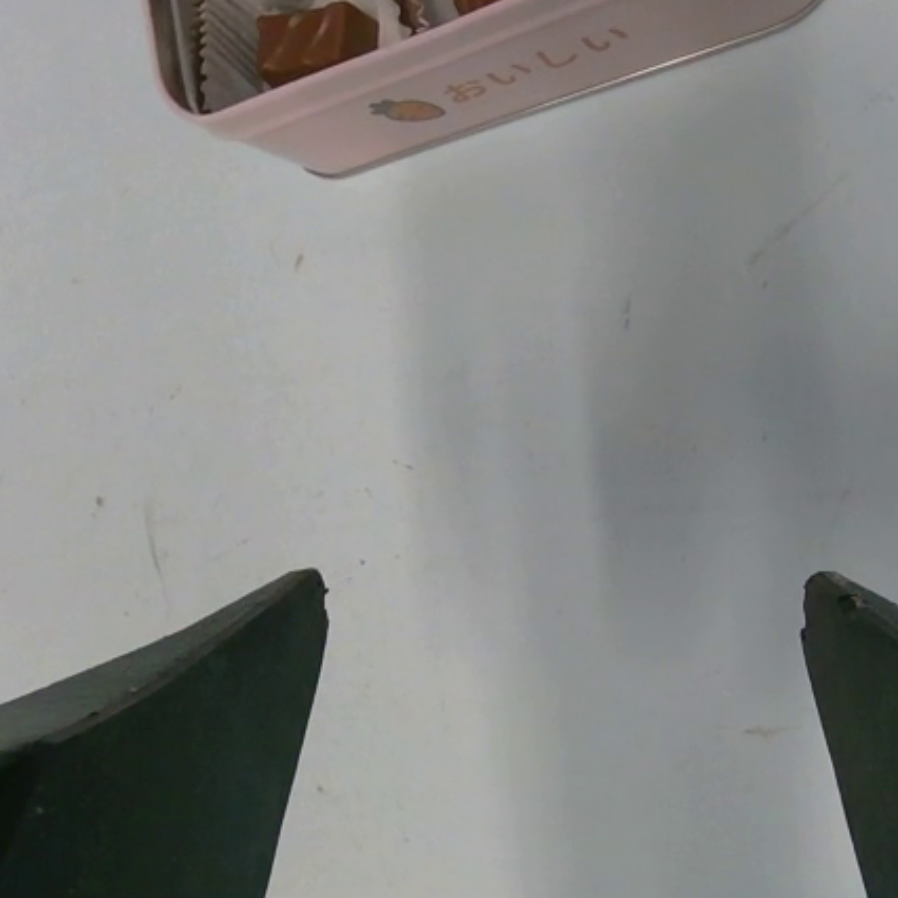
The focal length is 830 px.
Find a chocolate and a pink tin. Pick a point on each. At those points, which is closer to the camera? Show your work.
Chocolate: at (308, 43), depth: about 24.3 cm
Pink tin: at (555, 43), depth: about 20.8 cm
Comparison: 20.8 < 24.3
Answer: pink tin
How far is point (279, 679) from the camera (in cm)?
12.6
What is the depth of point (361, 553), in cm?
28.2
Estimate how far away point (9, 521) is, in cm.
34.5
